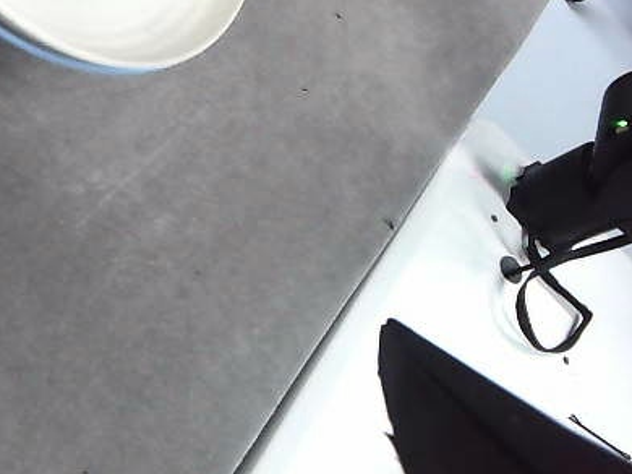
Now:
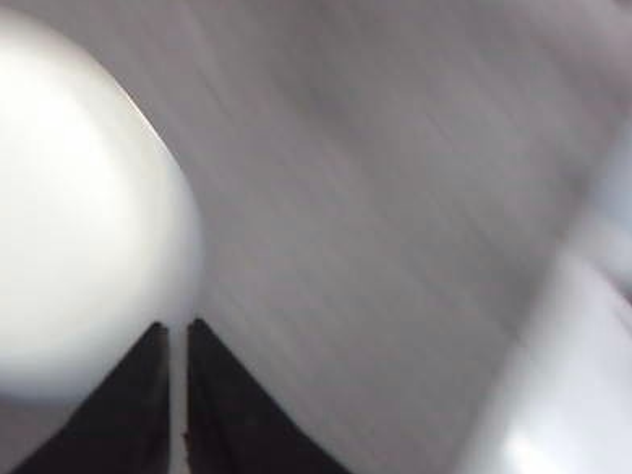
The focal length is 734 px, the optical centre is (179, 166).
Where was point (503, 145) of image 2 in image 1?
[385, 6]
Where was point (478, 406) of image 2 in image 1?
[336, 271]
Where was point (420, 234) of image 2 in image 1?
[295, 97]
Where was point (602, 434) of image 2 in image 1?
[447, 296]
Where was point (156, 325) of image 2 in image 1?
on the gripper
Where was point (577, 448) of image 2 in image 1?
[423, 310]
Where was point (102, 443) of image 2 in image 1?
on the gripper
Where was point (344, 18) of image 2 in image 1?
out of view
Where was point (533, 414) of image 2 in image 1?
[386, 278]
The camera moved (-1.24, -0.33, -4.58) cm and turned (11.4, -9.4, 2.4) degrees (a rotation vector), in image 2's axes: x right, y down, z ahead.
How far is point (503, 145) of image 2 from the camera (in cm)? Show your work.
Same point in image 1: (385, 6)
Lens distortion: small
With the camera's turn undone = (385, 6) rotated by (-11.4, 9.4, -2.4) degrees = (511, 138)
Shift in x = 511 - 503 = 8 px, too small to triangulate
Estimated depth ~ 60.5 cm
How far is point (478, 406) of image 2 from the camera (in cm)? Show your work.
Same point in image 1: (336, 271)
Lens distortion: small
With the camera's turn undone = (336, 271) rotated by (-11.4, 9.4, -2.4) degrees = (488, 427)
Shift in y = 427 - 406 = 21 px
Pixels from centre = 427 - 166 = 261 px
Depth = (focal length * move down - pixels from centre * move ahead) / shift = (734 * (-0.33) - 261 * (-4.58)) / 21 = (-242.22 - (-1195.38)) / 21 = 953.16 / 21 = 45.4 cm
